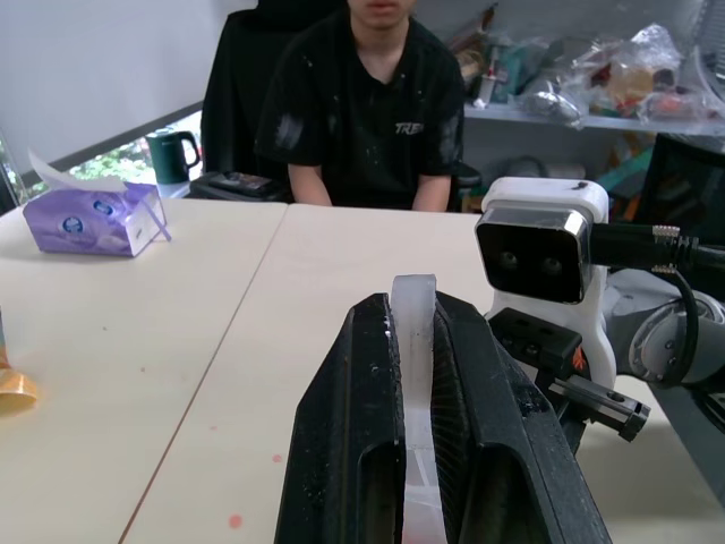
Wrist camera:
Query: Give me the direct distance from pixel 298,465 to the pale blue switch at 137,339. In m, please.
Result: pale blue switch not found
